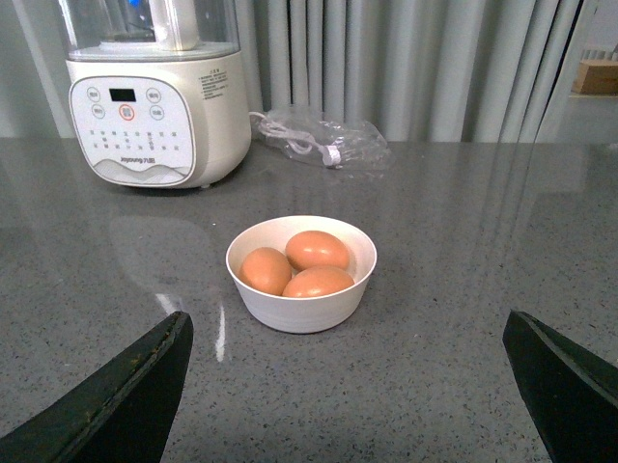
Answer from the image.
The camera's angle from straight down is 61°.
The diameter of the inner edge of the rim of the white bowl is 110 millimeters.
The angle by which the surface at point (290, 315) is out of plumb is 15°.
